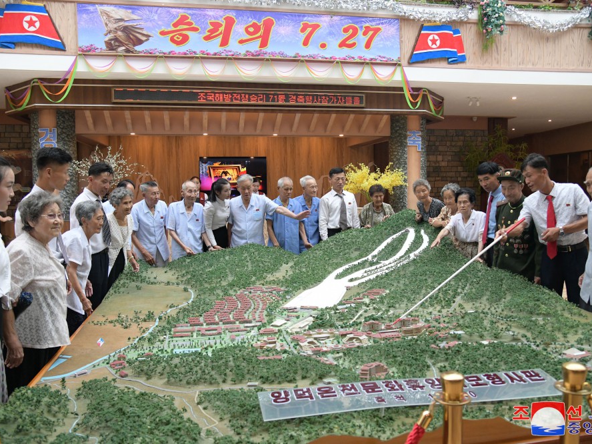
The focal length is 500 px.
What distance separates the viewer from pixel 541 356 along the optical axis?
2414 millimetres

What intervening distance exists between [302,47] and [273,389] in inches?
280

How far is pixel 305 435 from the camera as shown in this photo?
180 centimetres

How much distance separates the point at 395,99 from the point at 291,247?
4.34 meters

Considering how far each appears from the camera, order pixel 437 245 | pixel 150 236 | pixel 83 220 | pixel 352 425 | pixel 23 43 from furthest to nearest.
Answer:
1. pixel 23 43
2. pixel 150 236
3. pixel 437 245
4. pixel 83 220
5. pixel 352 425

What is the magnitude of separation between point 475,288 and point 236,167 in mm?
9236

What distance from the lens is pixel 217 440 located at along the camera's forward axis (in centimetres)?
179

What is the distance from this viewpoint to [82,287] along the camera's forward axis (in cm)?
353

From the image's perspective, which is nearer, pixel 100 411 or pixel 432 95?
pixel 100 411

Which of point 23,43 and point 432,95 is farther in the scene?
point 432,95

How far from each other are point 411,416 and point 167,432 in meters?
0.91

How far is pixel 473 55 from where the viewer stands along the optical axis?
8753 mm

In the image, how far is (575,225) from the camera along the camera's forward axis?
3.41m

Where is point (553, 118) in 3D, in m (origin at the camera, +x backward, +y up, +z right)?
(-12.85, 2.66, 6.60)

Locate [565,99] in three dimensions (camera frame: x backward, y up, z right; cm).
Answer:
(-1031, 253, 553)

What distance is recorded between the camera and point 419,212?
4939 millimetres

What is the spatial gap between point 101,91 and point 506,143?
9.35 m

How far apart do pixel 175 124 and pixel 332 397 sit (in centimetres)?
830

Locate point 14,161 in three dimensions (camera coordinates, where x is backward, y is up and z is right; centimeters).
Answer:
(-1046, 126, -580)

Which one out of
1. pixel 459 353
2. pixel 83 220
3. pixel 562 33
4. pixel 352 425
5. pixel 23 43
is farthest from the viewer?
pixel 562 33

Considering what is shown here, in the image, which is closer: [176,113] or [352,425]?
[352,425]

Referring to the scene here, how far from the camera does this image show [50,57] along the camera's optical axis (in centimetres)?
755

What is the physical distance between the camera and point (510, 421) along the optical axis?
6.14 ft
